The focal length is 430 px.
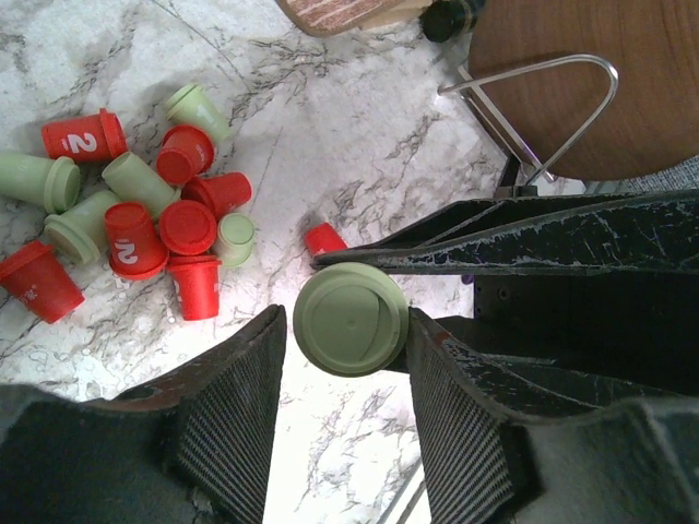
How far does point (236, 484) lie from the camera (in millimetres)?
85

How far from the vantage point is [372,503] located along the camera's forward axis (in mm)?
345

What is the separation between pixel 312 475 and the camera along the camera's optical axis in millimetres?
326

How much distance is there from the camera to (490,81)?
0.439 meters

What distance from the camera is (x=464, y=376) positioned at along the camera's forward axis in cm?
8.6

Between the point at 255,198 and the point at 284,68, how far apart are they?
5.12 inches

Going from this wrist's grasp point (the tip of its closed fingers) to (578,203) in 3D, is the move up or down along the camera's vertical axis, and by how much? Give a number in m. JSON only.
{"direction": "up", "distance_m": 0.039}

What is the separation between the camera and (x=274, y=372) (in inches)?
4.90

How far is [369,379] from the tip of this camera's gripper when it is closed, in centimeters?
23.2

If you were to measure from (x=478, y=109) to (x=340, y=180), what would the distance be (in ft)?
0.674

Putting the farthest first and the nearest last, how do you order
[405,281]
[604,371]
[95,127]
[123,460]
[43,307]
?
[405,281], [95,127], [43,307], [604,371], [123,460]

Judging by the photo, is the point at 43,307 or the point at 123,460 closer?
the point at 123,460

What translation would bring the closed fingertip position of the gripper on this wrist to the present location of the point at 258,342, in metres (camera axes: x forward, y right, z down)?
(-0.044, -0.016, 0.001)

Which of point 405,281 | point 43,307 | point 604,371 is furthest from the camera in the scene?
point 405,281

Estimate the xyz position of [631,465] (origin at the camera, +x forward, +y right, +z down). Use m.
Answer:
(0.036, 0.024, 0.017)

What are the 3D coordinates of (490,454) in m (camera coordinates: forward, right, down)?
(0.060, 0.020, 0.027)

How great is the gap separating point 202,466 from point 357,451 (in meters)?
0.308

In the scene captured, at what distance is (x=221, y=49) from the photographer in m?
0.356

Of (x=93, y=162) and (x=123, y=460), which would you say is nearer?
(x=123, y=460)

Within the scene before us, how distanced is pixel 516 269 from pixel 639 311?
3.8 cm

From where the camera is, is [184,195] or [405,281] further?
[405,281]

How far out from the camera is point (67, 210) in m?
0.260

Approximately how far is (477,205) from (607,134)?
33.3 cm

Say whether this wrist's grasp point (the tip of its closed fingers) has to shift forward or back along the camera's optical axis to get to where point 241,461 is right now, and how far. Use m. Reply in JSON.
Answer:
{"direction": "back", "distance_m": 0.060}

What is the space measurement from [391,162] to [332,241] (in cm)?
13.0

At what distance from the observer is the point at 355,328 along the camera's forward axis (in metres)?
0.132

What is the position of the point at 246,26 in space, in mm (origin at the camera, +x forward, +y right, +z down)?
(372, -90, -208)
